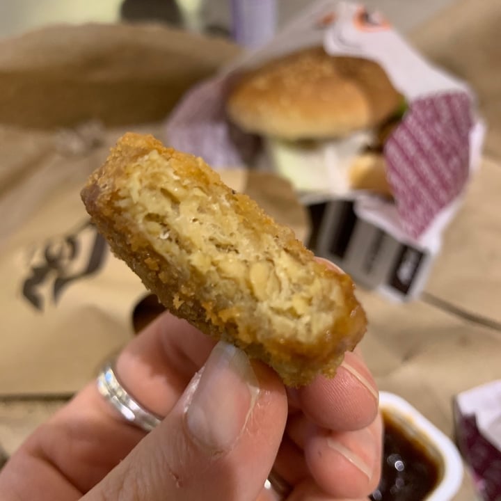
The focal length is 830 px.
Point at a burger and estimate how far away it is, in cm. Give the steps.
Location: (321, 119)
Opposite edges: (236, 78), (382, 148)
Size in pixels = √((382 − 236)² + (148 − 78)²) = 162 px
True size ≈ 8.5 cm
Depth = focal length × true size ÷ size in pixels = 830 × 8.5 ÷ 162 = 43.5 cm
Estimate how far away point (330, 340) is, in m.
0.228
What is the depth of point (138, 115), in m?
0.514
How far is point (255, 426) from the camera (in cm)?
24.4
